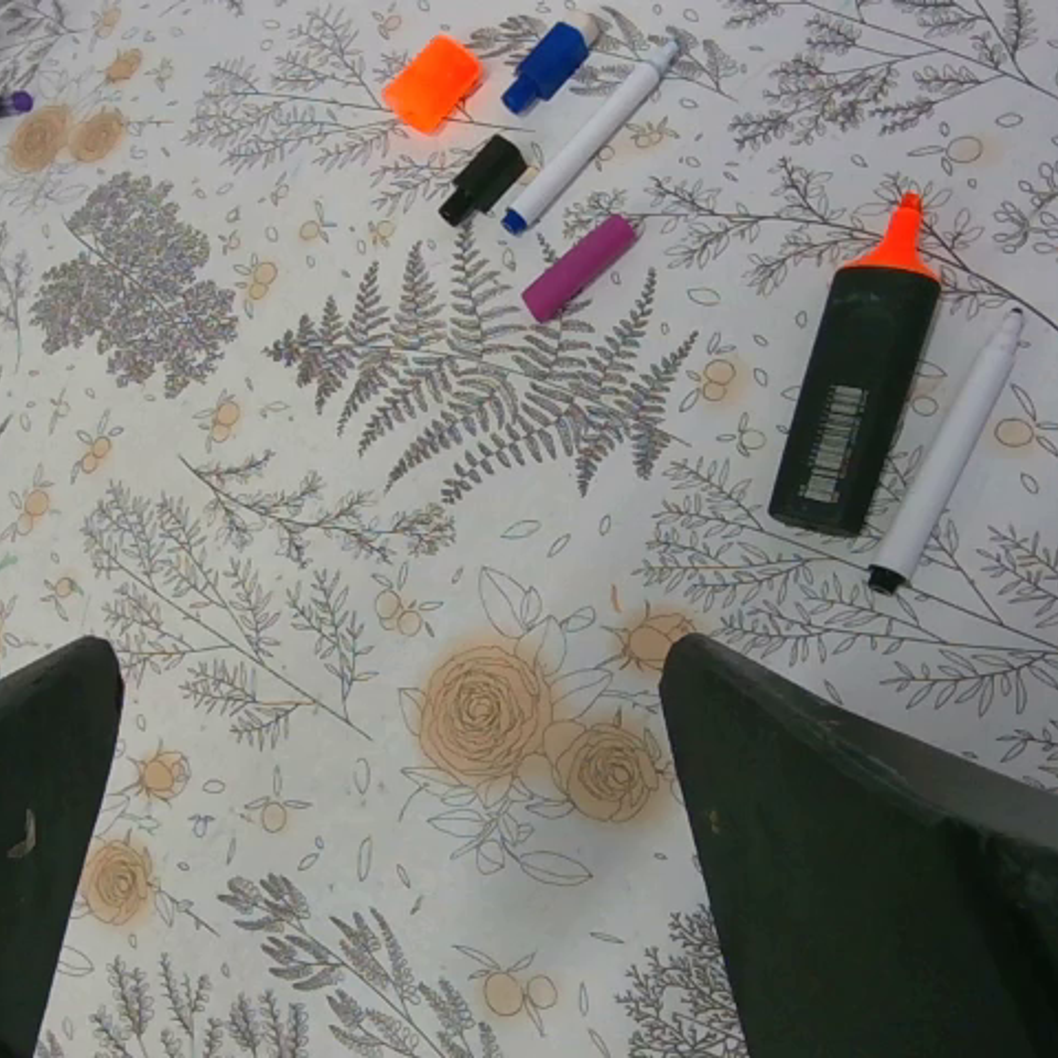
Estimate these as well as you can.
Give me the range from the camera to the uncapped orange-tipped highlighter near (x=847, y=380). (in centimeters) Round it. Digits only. 26
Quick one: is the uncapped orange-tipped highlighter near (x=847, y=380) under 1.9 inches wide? yes
